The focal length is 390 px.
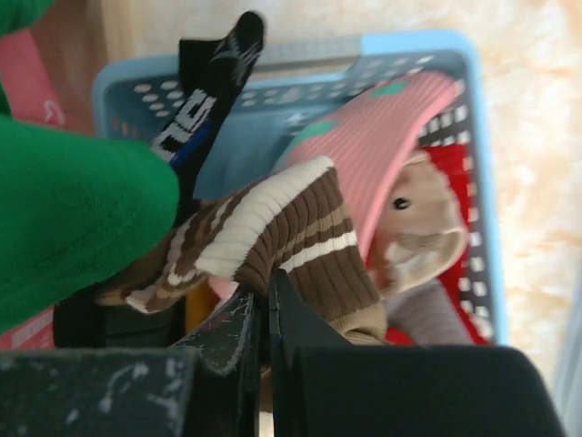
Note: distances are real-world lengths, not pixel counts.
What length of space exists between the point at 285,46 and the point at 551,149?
23.7 cm

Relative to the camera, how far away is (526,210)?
313 mm

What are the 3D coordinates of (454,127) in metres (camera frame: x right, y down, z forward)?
(0.098, -0.055, 0.239)

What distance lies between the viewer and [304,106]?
28.5 centimetres

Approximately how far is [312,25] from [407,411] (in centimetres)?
30.7

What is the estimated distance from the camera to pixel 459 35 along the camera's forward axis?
0.218 meters

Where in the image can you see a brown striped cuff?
[296,237]

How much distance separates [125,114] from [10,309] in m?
0.163

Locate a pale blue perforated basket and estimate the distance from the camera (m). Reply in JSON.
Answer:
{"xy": [485, 182], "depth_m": 0.225}

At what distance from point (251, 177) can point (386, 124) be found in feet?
0.368

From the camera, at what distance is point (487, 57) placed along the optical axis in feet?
1.007

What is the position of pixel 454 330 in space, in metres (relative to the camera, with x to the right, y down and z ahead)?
(0.087, 0.060, 0.212)

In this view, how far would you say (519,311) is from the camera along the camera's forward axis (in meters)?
0.314

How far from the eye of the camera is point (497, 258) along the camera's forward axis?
0.228 m

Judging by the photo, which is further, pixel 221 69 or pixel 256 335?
pixel 221 69

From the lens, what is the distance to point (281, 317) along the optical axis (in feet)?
0.310

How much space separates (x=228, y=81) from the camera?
7.33 inches

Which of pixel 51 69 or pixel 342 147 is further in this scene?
pixel 51 69

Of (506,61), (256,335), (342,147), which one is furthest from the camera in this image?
(506,61)
